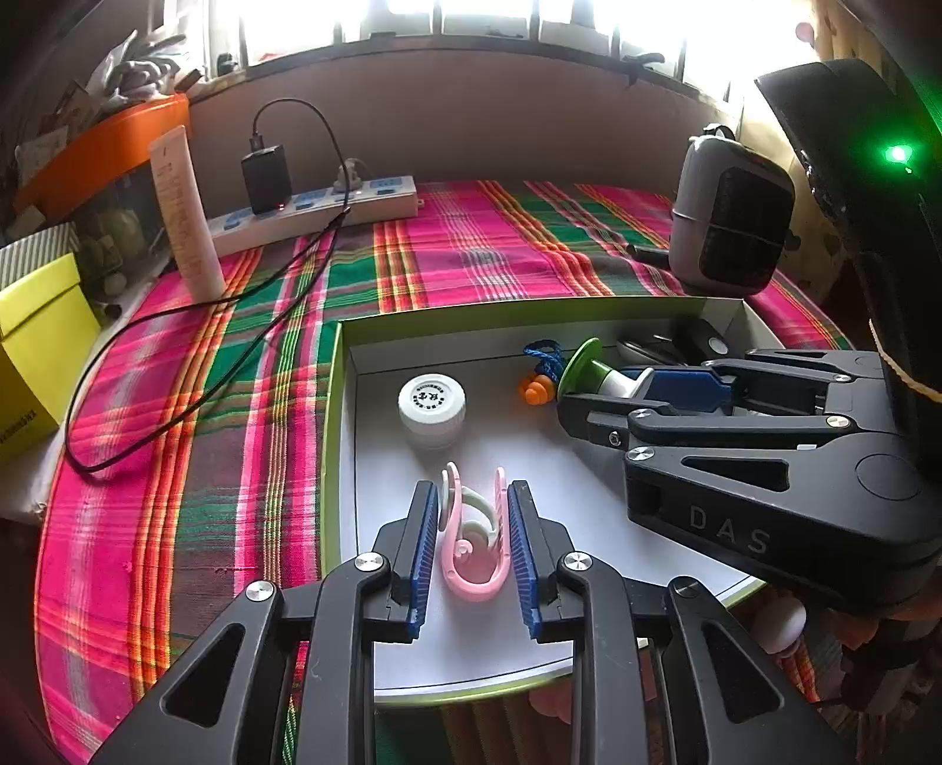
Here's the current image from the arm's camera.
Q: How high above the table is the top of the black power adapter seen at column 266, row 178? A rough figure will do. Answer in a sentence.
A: The top of the black power adapter seen at column 266, row 178 is 0.10 m above the table.
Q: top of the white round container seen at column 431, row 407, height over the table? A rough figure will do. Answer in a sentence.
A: Measured up from the table, the highest point of the white round container seen at column 431, row 407 is at 0.02 m.
